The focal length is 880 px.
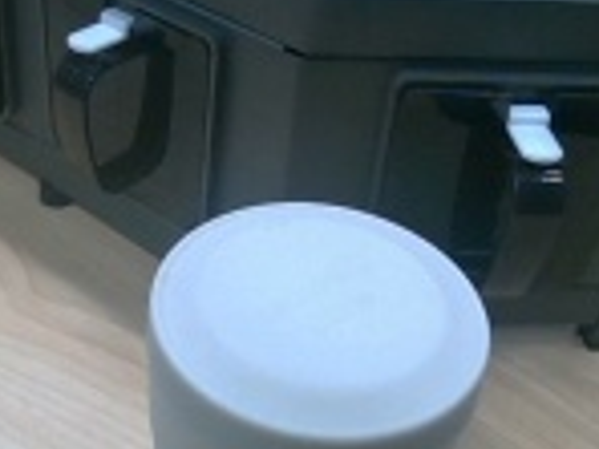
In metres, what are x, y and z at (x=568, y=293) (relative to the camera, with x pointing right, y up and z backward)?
(0.109, -0.028, -0.368)

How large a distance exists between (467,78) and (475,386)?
0.524 ft

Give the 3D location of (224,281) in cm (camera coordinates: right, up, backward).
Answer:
(-1.5, -1.1, -17.1)

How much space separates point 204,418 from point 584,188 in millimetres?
222

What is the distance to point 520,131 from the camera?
299 millimetres

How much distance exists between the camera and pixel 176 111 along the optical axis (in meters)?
0.337

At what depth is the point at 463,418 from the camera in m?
0.160

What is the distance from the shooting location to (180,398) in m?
0.156

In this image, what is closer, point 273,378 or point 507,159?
point 273,378

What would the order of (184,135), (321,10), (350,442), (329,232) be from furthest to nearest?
1. (184,135)
2. (321,10)
3. (329,232)
4. (350,442)

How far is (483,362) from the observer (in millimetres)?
163

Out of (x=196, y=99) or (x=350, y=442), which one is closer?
(x=350, y=442)

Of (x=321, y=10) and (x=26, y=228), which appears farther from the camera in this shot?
(x=26, y=228)

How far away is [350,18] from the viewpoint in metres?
0.280

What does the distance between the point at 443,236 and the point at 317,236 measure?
0.166 m

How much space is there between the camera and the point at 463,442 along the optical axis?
1.124 feet

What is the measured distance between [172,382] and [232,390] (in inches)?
0.50

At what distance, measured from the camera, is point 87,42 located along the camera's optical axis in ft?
1.037

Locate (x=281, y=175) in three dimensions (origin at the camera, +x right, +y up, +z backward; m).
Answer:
(-0.007, 0.018, -0.319)

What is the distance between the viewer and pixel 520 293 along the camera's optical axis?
33.0cm

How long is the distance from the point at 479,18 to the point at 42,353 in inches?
8.26

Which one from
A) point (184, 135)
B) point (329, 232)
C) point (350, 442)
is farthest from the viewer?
point (184, 135)

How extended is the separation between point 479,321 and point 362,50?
140 mm
